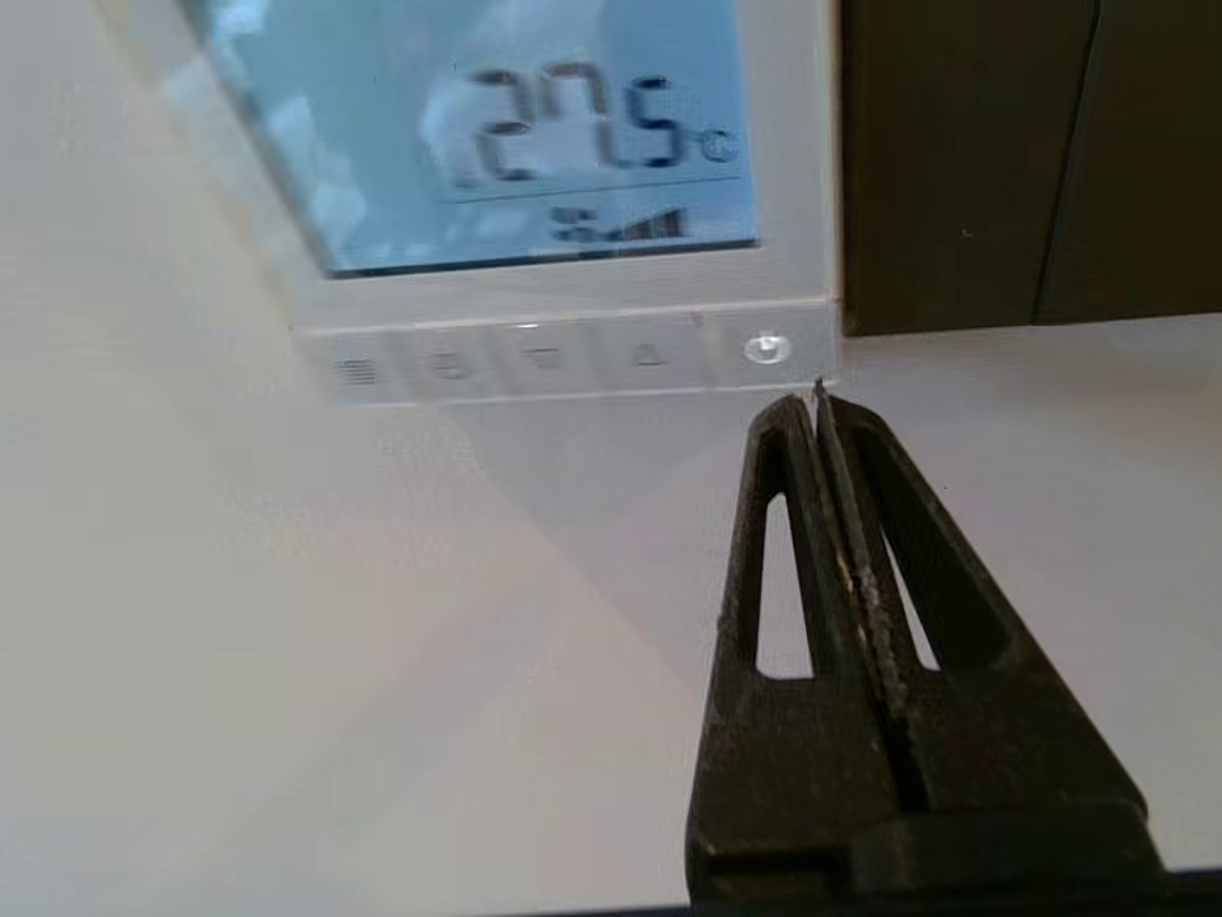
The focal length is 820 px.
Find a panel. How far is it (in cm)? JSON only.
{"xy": [559, 311], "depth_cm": 11.9}
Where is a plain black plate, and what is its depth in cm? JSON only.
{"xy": [1106, 153], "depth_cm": 10.3}
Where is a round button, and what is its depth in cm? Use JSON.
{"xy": [768, 347], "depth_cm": 11.9}
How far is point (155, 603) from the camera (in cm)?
20.7
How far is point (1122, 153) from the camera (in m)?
0.103
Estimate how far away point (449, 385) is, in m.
0.131
